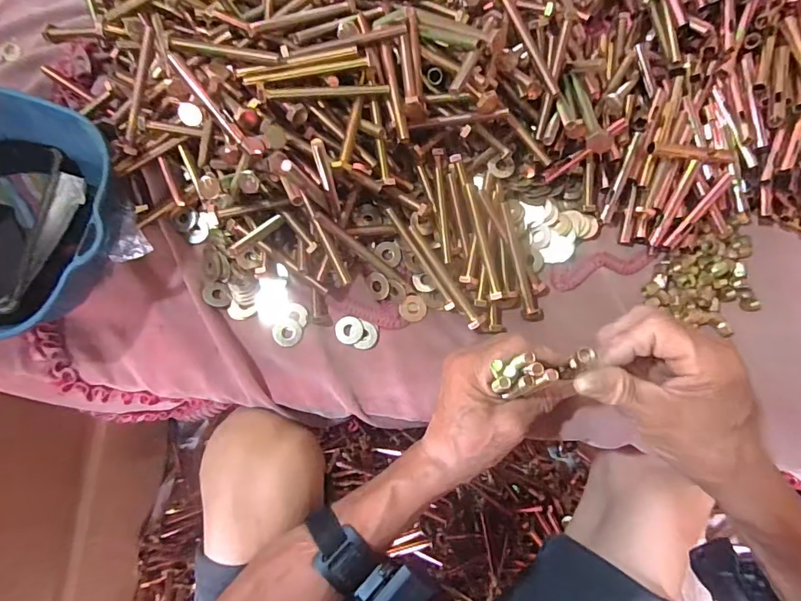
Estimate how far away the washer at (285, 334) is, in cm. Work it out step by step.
Opposite edges: (271, 333), (303, 333)
Actual size ≈ 2.8 cm
Size in pixels = 303 − 271 = 32 px
Focal length ≈ 470 px
Distance from the camera = focal length × actual size ÷ size in pixels = 470 × 2.8 ÷ 32 = 41.1 cm
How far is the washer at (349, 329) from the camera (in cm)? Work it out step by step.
Opposite edges: (348, 316), (348, 345)
Actual size ≈ 2.7 cm
Size in pixels = 345 − 316 = 29 px
Distance from the camera = focal length × actual size ÷ size in pixels = 470 × 2.7 ÷ 29 = 43.8 cm
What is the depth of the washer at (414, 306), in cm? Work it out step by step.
Opposite edges: (398, 308), (427, 308)
Actual size ≈ 2.7 cm
Size in pixels = 427 − 398 = 29 px
Distance from the camera = focal length × actual size ÷ size in pixels = 470 × 2.7 ÷ 29 = 43.8 cm
